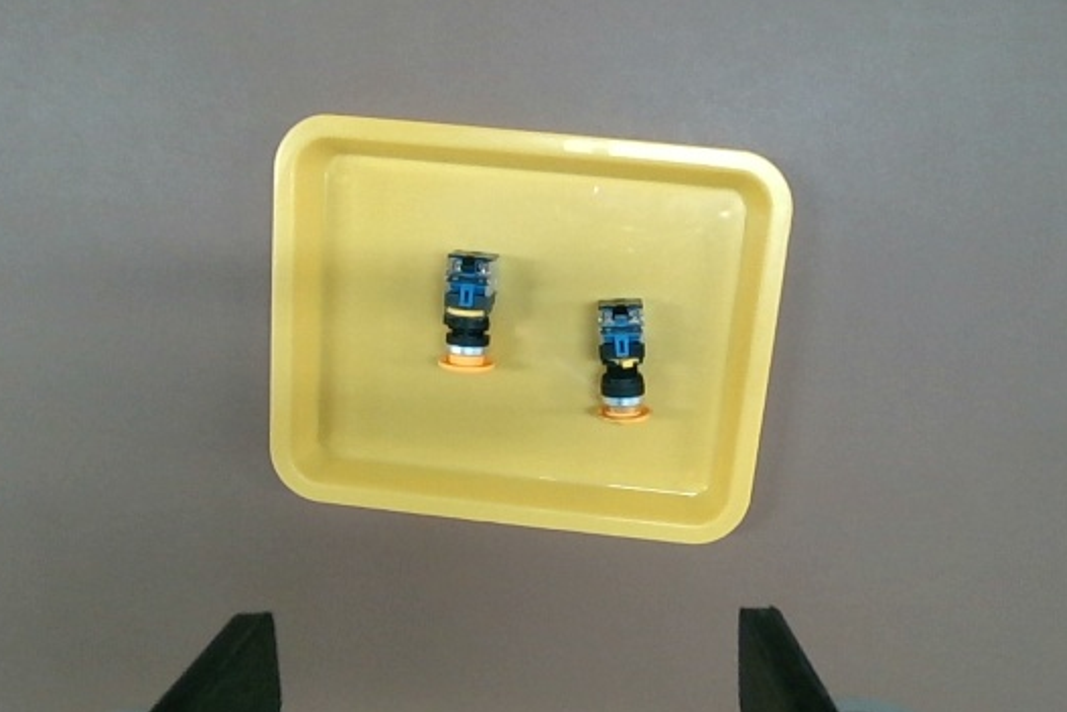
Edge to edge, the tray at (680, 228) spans 33.0 centimeters.
